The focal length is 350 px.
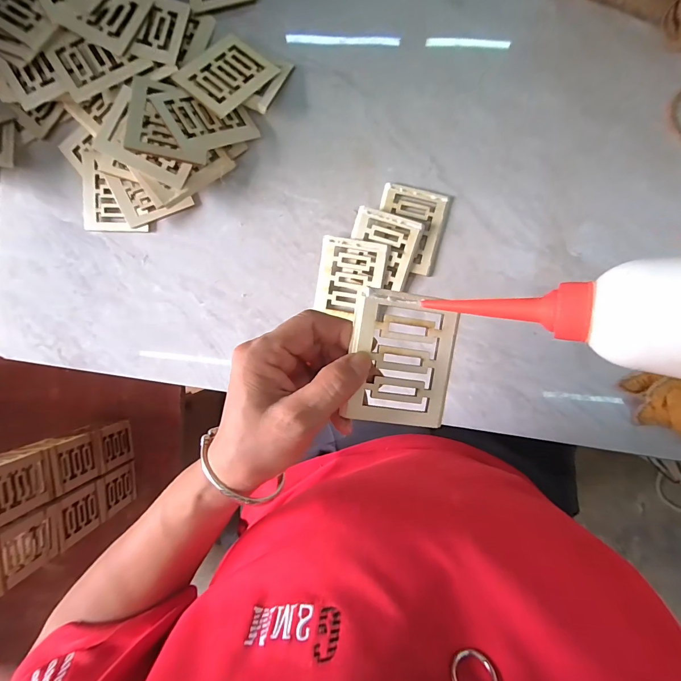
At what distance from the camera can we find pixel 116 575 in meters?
0.227

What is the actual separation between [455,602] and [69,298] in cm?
44.9

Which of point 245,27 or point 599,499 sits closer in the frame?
point 245,27

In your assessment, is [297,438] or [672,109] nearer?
[297,438]

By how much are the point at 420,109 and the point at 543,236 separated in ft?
0.578

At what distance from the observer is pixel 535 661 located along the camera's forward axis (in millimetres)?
163

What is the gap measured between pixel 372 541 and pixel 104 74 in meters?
0.457

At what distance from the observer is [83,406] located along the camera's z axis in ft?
2.041

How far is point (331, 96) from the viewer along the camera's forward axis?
0.356 meters

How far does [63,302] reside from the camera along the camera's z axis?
0.387 metres

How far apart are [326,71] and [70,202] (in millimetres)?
304

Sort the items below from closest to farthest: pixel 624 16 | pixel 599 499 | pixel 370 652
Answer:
pixel 370 652 → pixel 624 16 → pixel 599 499

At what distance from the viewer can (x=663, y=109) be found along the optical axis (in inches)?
13.37

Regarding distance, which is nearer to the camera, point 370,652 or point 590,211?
point 370,652

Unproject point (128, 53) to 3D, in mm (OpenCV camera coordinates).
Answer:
(-197, -267, 328)

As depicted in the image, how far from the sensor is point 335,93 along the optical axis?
35.5 cm

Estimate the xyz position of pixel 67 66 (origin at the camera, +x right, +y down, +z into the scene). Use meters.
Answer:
(-0.254, -0.255, 0.328)

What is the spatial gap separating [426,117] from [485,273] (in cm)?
16.5

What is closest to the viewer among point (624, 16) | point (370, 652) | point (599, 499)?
point (370, 652)

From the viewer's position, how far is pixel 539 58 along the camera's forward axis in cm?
34.1

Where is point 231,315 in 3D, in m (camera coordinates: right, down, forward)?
(-0.115, -0.027, 0.372)

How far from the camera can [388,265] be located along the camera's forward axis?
13.93 inches

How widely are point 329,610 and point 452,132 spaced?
15.68 inches
